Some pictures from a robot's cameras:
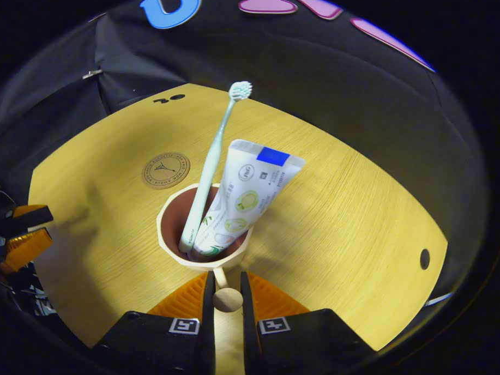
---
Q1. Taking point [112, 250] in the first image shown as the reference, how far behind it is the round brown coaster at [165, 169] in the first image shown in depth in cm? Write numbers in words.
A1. ten centimetres

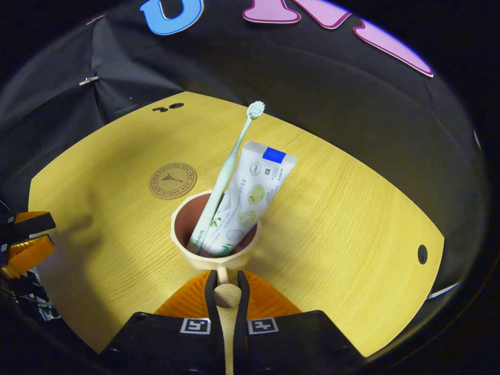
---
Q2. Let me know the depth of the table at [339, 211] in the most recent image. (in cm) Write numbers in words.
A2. twenty-eight centimetres

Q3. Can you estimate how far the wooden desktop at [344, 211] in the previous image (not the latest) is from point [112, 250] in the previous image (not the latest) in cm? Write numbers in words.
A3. thirty-six centimetres

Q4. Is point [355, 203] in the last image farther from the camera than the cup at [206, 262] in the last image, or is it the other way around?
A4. point [355, 203] in the last image

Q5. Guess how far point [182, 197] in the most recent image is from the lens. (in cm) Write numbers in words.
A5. twenty-seven centimetres

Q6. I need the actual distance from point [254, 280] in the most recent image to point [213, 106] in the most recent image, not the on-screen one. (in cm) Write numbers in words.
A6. fifty-seven centimetres

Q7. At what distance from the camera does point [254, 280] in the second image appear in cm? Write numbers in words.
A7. eleven centimetres

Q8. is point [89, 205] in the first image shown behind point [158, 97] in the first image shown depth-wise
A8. no

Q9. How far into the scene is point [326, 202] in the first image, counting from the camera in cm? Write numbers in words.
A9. twenty-six centimetres

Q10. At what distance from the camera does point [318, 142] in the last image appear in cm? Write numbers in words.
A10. forty-one centimetres

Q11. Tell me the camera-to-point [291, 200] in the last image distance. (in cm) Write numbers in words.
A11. twenty-nine centimetres

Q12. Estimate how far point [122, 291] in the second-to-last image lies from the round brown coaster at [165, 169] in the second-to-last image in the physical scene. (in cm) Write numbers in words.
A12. twenty-three centimetres

